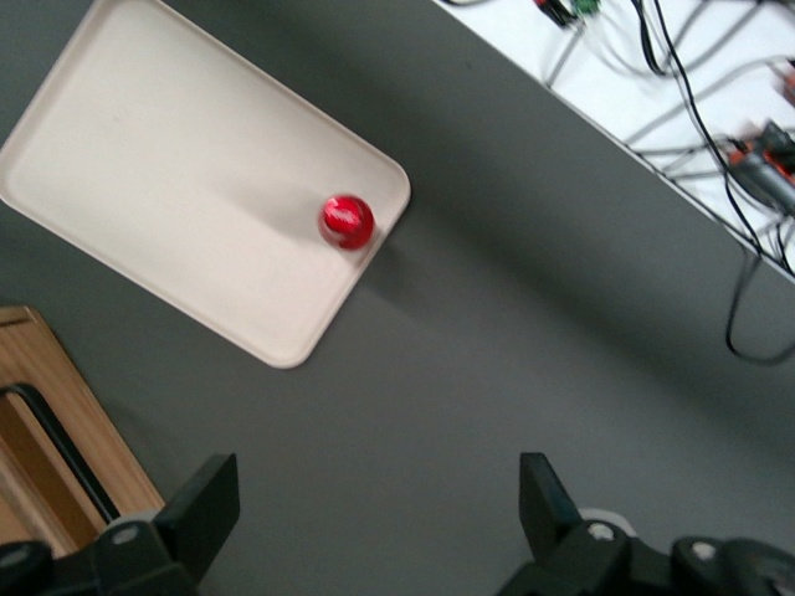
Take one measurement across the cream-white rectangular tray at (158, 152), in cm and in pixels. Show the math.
Real span ≈ 39.0 cm
Edge pixels: (47, 79), (358, 277)
Span in pixels = √((358 - 47)² + (277 - 79)²) = 369 px
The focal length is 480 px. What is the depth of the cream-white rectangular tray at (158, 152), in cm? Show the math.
Distance from the camera = focal length · real span / span in pixels = 480 · 39.0 / 369 = 50.7 cm
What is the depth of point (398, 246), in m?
0.553
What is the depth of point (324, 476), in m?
0.565
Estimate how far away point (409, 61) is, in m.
0.537
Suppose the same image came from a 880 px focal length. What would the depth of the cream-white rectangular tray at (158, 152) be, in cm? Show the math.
Distance from the camera = focal length · real span / span in pixels = 880 · 39.0 / 369 = 93.0 cm
